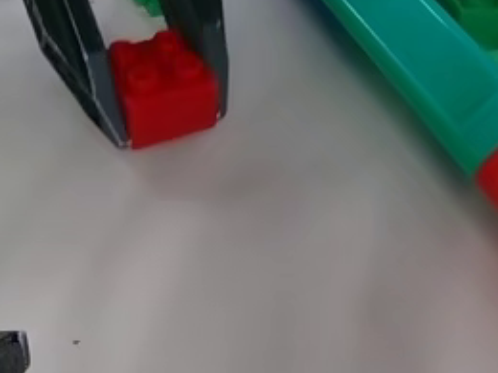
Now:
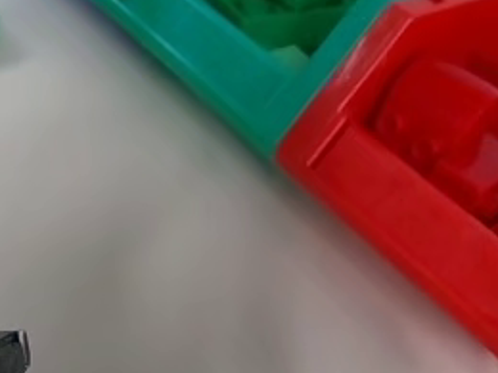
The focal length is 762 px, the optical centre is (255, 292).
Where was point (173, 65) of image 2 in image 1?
[375, 56]
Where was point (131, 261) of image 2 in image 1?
[293, 269]
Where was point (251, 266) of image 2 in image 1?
[427, 297]
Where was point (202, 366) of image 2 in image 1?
out of view
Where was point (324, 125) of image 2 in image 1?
out of view
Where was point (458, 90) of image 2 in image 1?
out of view
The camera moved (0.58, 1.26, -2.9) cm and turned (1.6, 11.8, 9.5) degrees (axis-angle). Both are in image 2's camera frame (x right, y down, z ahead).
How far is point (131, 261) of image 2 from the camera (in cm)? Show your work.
Same point in image 1: (293, 269)
Lens distortion: small
Corrected for the turn = (293, 269) rotated by (-1.6, -11.8, -9.5) degrees = (133, 297)
Disparity in y = 297 - 261 = 36 px
Pixels from centre = 297 - 292 = 5 px
Depth = (focal length × move down - pixels from centre × move ahead) / disparity = (762 × 1.26 - 5 × (-2.9)) / 36 = (960.12 - (-14.5)) / 36 = 974.62 / 36 = 27.1 cm
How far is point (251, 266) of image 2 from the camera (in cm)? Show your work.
Same point in image 1: (427, 297)
Lens distortion: small
Corrected for the turn = (427, 297) rotated by (-1.6, -11.8, -9.5) degrees = (268, 303)
Disparity in y = 303 - 266 = 37 px
Pixels from centre = 303 - 292 = 11 px
Depth = (focal length × move down - pixels from centre × move ahead) / disparity = (762 × 1.26 - 11 × (-2.9)) / 37 = (960.12 - (-31.9)) / 37 = 992.02 / 37 = 26.8 cm
